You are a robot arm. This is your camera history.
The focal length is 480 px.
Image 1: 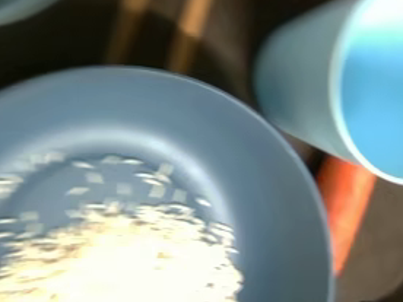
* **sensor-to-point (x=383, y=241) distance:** 29.8 centimetres.
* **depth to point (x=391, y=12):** 20.9 centimetres.
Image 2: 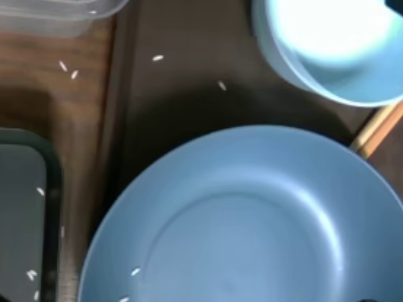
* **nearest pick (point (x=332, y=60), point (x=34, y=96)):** Point (x=34, y=96).
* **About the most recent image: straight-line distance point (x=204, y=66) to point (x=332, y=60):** 8.2 centimetres.
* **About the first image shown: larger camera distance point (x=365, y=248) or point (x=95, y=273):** Point (x=365, y=248).
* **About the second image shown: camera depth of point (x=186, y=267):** 30.4 centimetres.
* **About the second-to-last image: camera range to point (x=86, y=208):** 22.9 centimetres.
